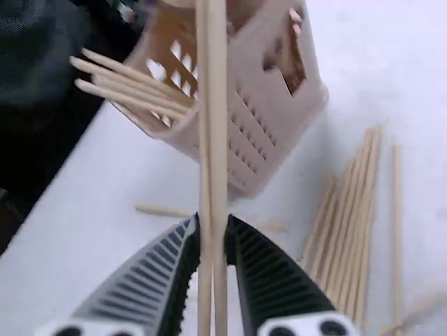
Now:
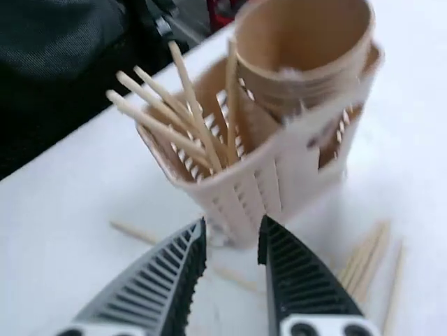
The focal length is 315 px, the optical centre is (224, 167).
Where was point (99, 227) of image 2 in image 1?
[125, 215]
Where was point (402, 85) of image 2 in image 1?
out of view
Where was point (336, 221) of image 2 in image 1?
[329, 141]
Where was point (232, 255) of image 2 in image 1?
[244, 201]
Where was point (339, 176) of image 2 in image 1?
[320, 98]
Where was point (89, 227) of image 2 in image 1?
[116, 217]
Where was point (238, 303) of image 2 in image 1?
hidden
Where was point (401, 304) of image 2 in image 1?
[407, 196]
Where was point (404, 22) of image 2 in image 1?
out of view
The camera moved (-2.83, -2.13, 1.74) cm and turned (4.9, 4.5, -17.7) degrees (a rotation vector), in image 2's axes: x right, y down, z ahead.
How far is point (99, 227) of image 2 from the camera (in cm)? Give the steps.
Match in image 1: (125, 215)
Lens distortion: small
Corrected for the turn = (125, 215) rotated by (-4.9, -4.5, 17.7) degrees = (81, 206)
Parallax in y = 206 - 227 = -21 px
Pixels from centre = 206 - 167 = 39 px
Depth = (focal length * move down - pixels from centre * move ahead) / parallax = (315 * (-2.13) - 39 * 1.74) / (-21) = (-670.95 - 67.86) / (-21) = -738.81 / (-21) = 35.2 cm
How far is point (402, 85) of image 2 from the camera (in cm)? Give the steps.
Match in image 1: out of view, so can't triangulate
Depth ~ 35.5 cm
